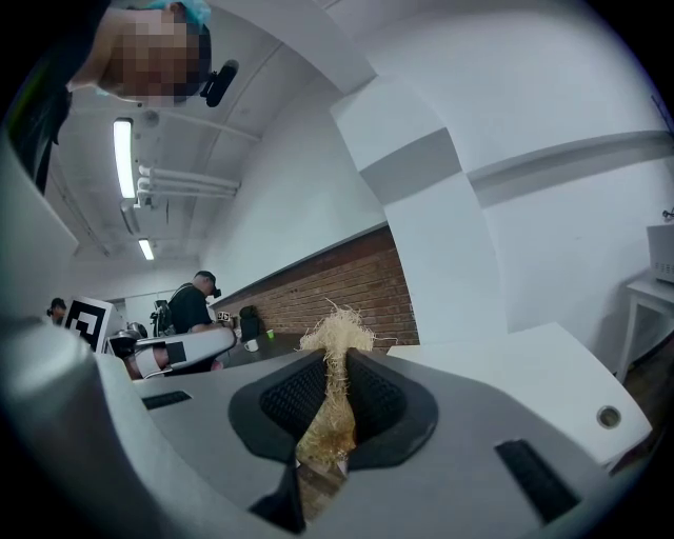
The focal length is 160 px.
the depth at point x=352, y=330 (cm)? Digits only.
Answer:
11.2
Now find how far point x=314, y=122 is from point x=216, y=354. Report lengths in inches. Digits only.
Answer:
59.6
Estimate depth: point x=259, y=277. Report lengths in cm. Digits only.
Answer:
163.4
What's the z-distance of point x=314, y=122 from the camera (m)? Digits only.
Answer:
0.979
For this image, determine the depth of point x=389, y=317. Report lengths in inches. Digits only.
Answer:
38.2
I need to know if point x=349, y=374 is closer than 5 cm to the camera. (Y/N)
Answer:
N
